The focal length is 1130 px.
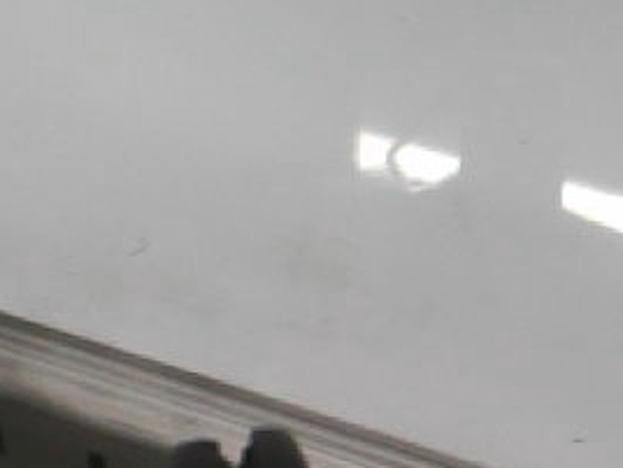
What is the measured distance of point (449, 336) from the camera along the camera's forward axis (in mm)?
253

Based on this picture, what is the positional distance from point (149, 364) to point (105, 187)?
4.3cm

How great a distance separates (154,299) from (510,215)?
83 mm

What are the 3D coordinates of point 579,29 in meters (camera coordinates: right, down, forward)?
(0.056, -0.043, 0.241)

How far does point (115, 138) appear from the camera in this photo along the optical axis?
26.1 centimetres

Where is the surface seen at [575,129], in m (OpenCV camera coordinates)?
(0.055, -0.022, 0.244)

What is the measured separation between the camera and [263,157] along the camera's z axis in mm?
256

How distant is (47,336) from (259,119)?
0.07 meters

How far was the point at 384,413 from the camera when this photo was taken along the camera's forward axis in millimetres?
257

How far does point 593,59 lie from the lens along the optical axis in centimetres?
24.1

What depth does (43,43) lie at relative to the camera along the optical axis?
0.26 metres

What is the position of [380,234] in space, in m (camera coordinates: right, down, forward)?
(0.015, 0.000, 0.253)

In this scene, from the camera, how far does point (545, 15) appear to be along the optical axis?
24.2 centimetres

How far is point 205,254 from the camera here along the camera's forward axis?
0.855 feet

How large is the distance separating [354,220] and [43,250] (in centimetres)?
7.5

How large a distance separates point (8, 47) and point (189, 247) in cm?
6.4

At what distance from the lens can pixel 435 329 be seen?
0.25 metres

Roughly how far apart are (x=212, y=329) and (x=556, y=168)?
8.5cm
